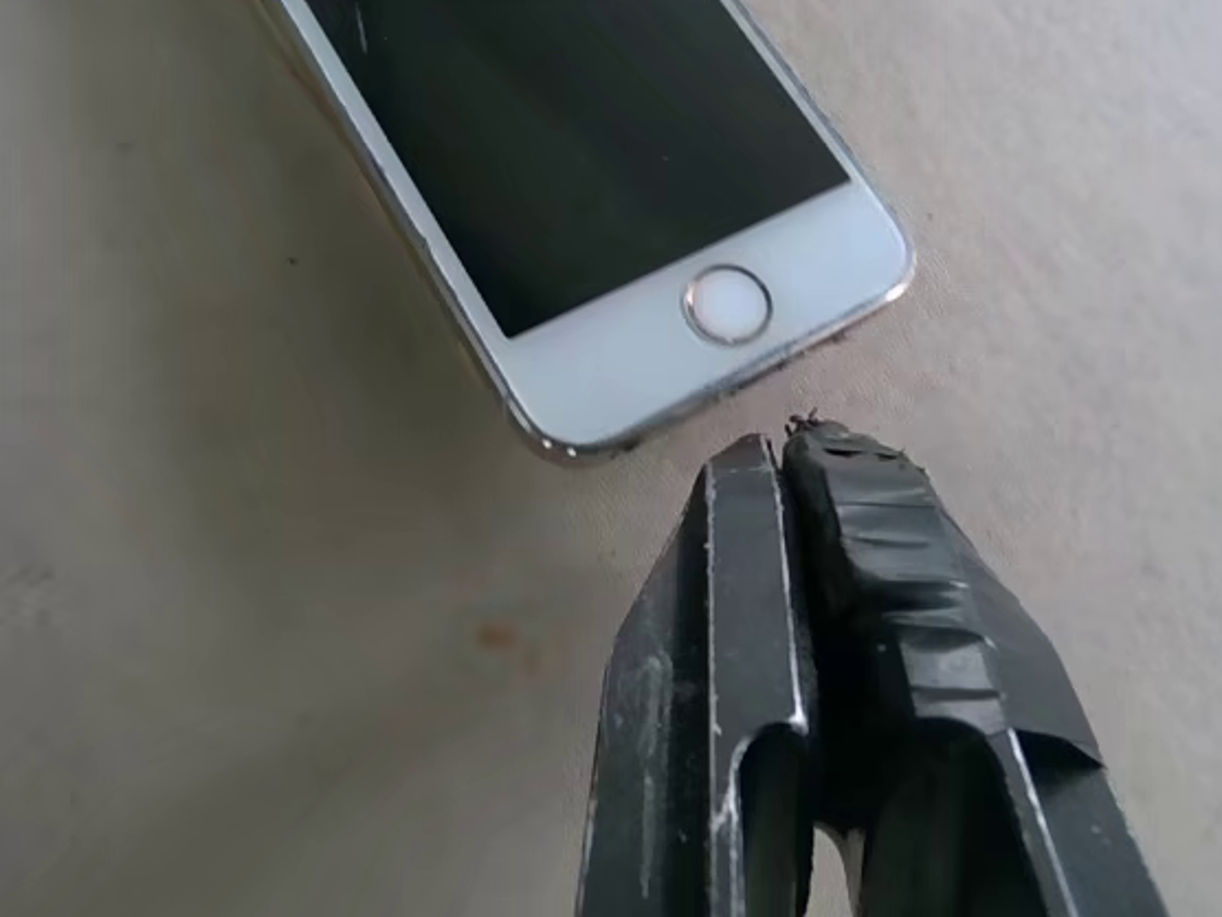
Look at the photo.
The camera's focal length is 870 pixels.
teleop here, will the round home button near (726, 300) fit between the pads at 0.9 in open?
yes
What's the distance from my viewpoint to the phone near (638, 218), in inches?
Estimated at 4.3 in.
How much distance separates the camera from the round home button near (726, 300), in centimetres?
11.1 cm.
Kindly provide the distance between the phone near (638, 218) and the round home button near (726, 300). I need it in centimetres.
Just about 1.5 cm.
